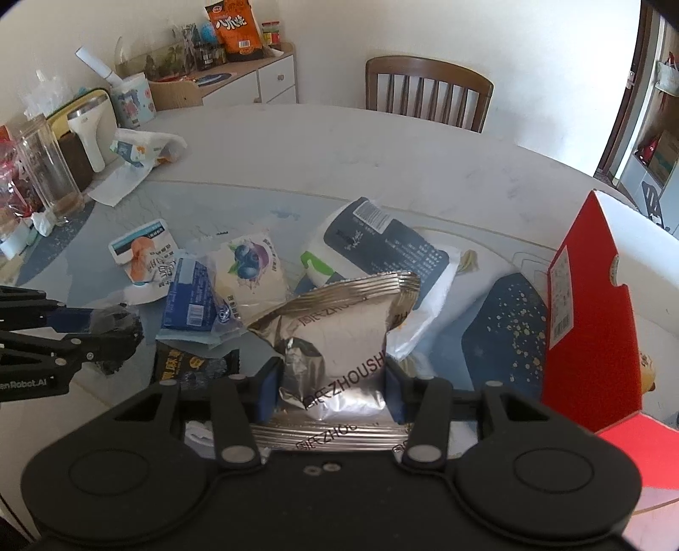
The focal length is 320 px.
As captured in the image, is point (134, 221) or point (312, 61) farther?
point (312, 61)

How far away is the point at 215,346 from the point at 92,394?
12.9 cm

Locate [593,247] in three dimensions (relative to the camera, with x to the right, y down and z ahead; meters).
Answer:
(0.205, -0.033, 0.185)

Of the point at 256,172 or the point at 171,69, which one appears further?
the point at 171,69

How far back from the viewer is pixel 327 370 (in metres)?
0.124

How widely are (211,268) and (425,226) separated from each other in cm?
21.7

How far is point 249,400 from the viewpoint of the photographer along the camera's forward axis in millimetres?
90

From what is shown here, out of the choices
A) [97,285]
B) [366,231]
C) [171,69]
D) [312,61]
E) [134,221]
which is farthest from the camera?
[312,61]

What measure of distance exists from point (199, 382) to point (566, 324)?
27.7 centimetres

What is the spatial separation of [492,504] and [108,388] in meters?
0.276

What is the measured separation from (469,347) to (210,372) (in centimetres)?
19.4

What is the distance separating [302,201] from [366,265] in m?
0.154

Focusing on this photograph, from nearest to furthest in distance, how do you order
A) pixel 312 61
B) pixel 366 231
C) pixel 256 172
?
pixel 366 231 < pixel 256 172 < pixel 312 61

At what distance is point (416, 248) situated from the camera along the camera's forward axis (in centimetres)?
20.8

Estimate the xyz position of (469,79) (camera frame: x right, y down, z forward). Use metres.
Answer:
(0.462, -0.718, 0.825)

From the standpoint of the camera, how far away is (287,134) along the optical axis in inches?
18.31

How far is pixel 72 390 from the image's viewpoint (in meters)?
0.199

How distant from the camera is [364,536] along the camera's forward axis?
0.038m

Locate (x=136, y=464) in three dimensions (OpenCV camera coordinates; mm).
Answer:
(-39, 34, 46)

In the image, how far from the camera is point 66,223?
35.1 centimetres

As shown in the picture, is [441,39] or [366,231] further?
[441,39]

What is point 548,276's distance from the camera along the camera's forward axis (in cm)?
27.4

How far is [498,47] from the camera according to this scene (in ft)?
2.431
